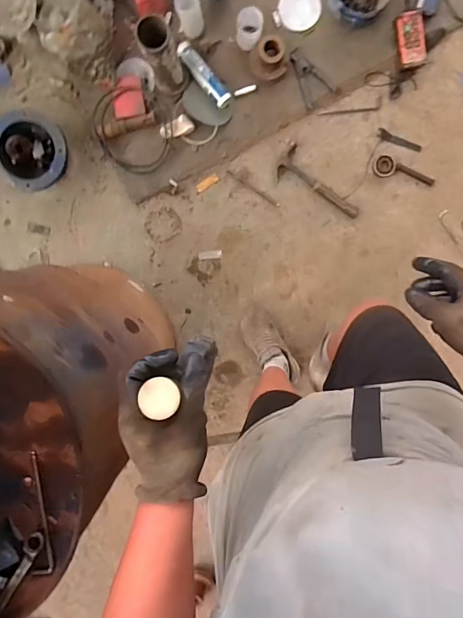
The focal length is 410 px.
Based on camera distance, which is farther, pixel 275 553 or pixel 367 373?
pixel 367 373

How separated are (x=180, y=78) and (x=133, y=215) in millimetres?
442

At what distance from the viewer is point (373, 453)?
0.416m

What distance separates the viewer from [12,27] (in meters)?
1.259

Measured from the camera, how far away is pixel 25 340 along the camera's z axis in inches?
22.79

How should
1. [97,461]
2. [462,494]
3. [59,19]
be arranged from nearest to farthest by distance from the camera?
[462,494], [97,461], [59,19]

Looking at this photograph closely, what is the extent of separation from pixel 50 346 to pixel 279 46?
3.696 ft

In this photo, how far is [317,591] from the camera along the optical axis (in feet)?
0.848

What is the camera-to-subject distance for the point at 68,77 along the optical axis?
1326 mm

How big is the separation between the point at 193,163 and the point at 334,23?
0.627 m

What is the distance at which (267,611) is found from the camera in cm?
26.1

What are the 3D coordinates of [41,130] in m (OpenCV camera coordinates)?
(-0.589, -0.552, 1.285)

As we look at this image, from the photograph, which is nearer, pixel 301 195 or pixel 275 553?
pixel 275 553

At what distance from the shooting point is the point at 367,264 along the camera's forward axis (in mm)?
1429

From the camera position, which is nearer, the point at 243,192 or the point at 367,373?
the point at 367,373

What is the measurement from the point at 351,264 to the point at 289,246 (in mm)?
221

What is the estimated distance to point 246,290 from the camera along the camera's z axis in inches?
55.87

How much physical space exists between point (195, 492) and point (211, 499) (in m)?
0.251

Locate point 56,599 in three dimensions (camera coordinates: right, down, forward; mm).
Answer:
(-704, 1163, 1668)

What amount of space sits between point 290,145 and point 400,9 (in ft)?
1.769

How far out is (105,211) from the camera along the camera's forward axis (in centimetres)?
137.2

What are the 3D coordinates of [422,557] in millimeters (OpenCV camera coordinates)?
(122, 158, 265)

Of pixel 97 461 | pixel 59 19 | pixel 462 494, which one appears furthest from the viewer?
pixel 59 19
